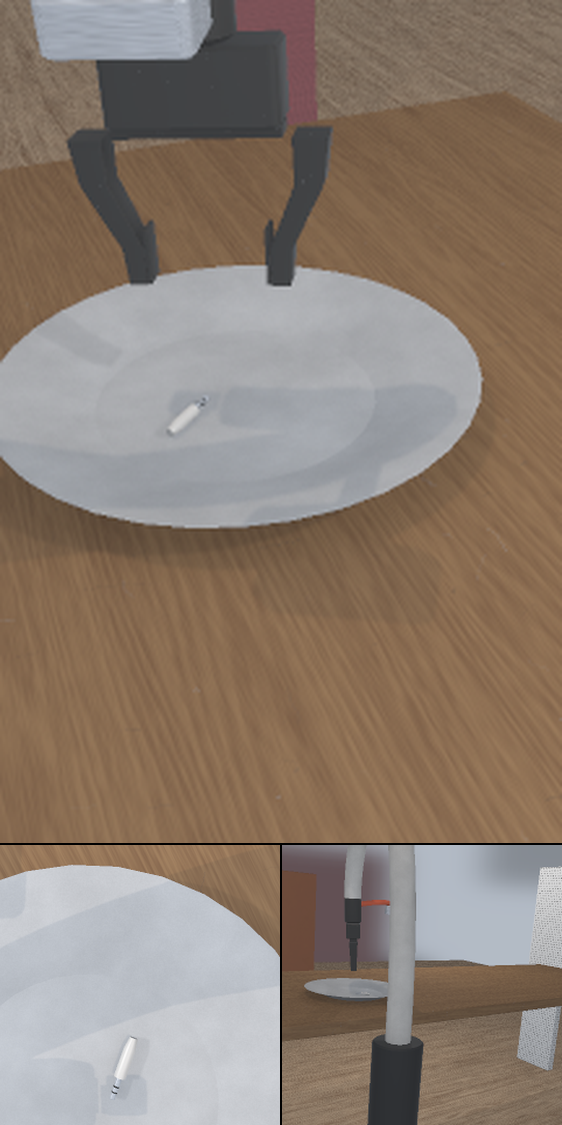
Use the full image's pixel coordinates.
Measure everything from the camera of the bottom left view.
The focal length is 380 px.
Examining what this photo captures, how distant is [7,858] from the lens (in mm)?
211

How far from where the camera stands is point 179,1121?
229 millimetres

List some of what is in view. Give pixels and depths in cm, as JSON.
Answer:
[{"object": "plug", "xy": [123, 1065], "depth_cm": 21.6}, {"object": "plate", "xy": [50, 1034], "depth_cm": 21.7}]

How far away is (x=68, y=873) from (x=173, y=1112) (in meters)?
0.149

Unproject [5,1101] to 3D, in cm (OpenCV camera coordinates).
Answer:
(-7.9, 6.9, 21.8)

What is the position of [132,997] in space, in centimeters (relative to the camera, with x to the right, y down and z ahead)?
(-0.5, 0.7, 22.0)

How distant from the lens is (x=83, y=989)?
217mm

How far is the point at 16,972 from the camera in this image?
8.24 inches

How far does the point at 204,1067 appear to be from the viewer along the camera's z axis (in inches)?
8.95

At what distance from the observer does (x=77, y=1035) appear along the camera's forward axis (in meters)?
0.219

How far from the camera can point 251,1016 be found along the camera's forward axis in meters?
0.218

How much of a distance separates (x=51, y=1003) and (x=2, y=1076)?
53 millimetres

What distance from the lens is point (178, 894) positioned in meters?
0.201
